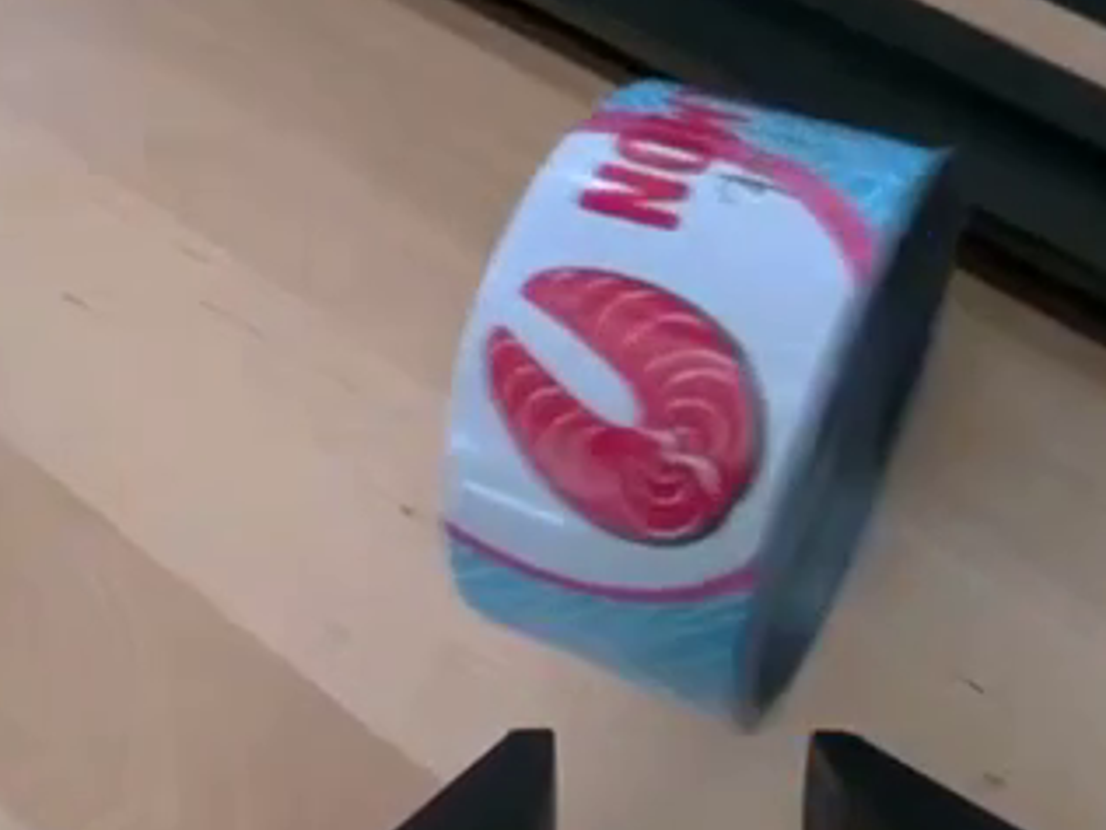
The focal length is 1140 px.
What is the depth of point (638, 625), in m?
0.109
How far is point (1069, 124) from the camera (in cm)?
13.6
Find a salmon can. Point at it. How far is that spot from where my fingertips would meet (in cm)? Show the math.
Where the fingertips would meet: at (697, 775), depth ~ 10.9 cm
Salmon can: at (719, 264), depth ~ 10.0 cm
Ahead = object depth - fingertip depth = 10.0 - 10.9 = -0.9 cm
Right of the fingertips ~ 0.1 cm
Down from the fingertips ~ -4.6 cm
Straight-line distance = sqrt(ahead**2 + right**2 + down**2) = sqrt((-0.9)**2 + 0.1**2 + (-4.6)**2) = 4.7 cm
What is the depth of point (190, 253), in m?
0.189
